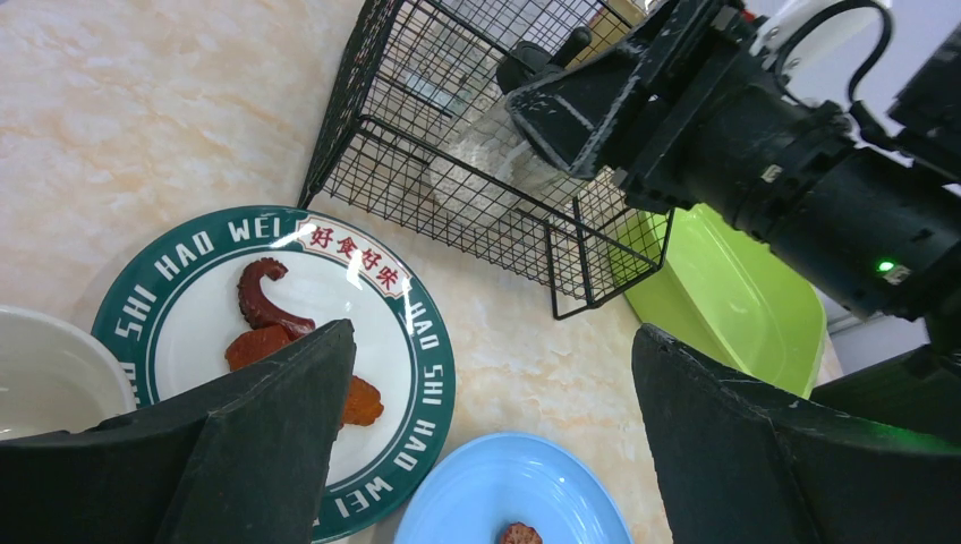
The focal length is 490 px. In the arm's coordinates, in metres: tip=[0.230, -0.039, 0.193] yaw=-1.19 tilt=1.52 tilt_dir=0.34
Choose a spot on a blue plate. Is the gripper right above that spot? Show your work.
Blue plate: at (511, 478)
Spot straight below the gripper: (296, 469)
Error right in the picture ~ 0.142 m
Error up in the picture ~ 0.012 m
Picture right, in the arm's axes = (cos(yaw), sin(yaw)) = (cos(-1.19), sin(-1.19)) = (0.372, -0.928)
Picture up, in the arm's axes = (-sin(yaw), cos(yaw)) = (0.928, 0.372)
Move = error right * picture right + error up * picture up = 0.142 * (0.372, -0.928) + 0.012 * (0.928, 0.372) = (0.064, -0.127) m
Target = tip + move = (0.230, -0.039) + (0.064, -0.127) = (0.294, -0.166) m
Length of the move = sqrt(0.064**2 + (-0.127)**2) = 0.142 m
Lined up (within 0.02 m)? 0.142 >= 0.02, so no
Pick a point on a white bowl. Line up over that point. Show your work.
White bowl: at (65, 388)
Spot straight below the gripper: (296, 469)
Error right in the picture ~ -0.107 m
Error up in the picture ~ 0.002 m
Picture right, in the arm's axes = (cos(yaw), sin(yaw)) = (cos(-1.19), sin(-1.19)) = (0.372, -0.928)
Picture up, in the arm's axes = (-sin(yaw), cos(yaw)) = (0.928, 0.372)
Move = error right * picture right + error up * picture up = -0.107 * (0.372, -0.928) + 0.002 * (0.928, 0.372) = (-0.038, 0.100) m
Target = tip + move = (0.230, -0.039) + (-0.038, 0.100) = (0.192, 0.061) m
Length of the move = sqrt((-0.038)**2 + 0.100**2) = 0.107 m
Already lined up (within 0.02 m)? 0.107 >= 0.02, so no
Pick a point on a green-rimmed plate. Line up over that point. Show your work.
Green-rimmed plate: at (168, 325)
Spot straight below the gripper: (296, 469)
Error right in the picture ~ -0.085 m
Error up in the picture ~ 0.058 m
Picture right, in the arm's axes = (cos(yaw), sin(yaw)) = (cos(-1.19), sin(-1.19)) = (0.372, -0.928)
Picture up, in the arm's axes = (-sin(yaw), cos(yaw)) = (0.928, 0.372)
Move = error right * picture right + error up * picture up = -0.085 * (0.372, -0.928) + 0.058 * (0.928, 0.372) = (0.022, 0.100) m
Target = tip + move = (0.230, -0.039) + (0.022, 0.100) = (0.252, 0.061) m
Length of the move = sqrt(0.022**2 + 0.100**2) = 0.102 m
Already lined up (within 0.02 m)? 0.102 >= 0.02, so no
